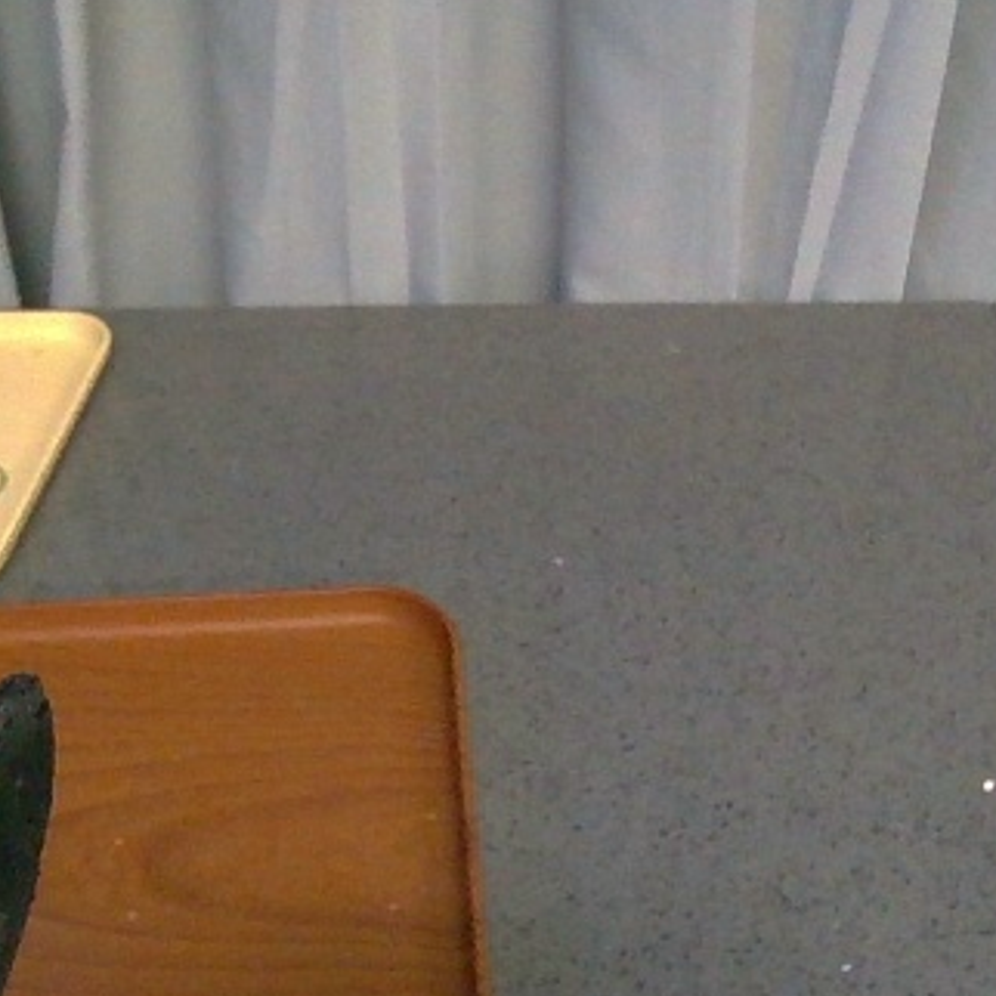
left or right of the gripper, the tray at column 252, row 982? left
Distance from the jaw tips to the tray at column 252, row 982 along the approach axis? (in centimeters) 14.4 cm
